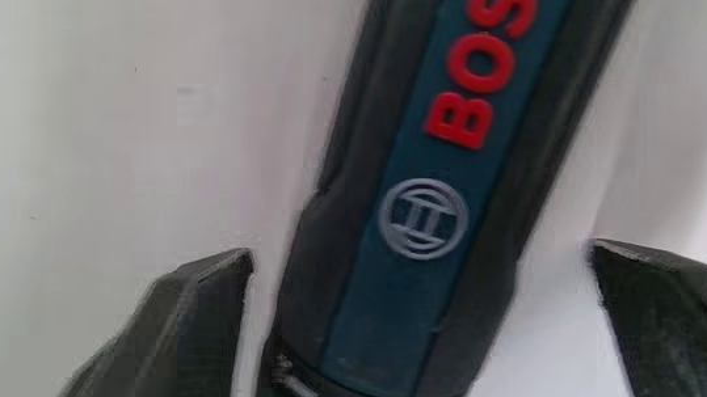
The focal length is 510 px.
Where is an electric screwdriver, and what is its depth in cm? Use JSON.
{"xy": [496, 13], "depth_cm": 6.5}
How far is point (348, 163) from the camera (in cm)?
7.6
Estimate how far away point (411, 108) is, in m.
0.069
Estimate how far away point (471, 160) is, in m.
0.070
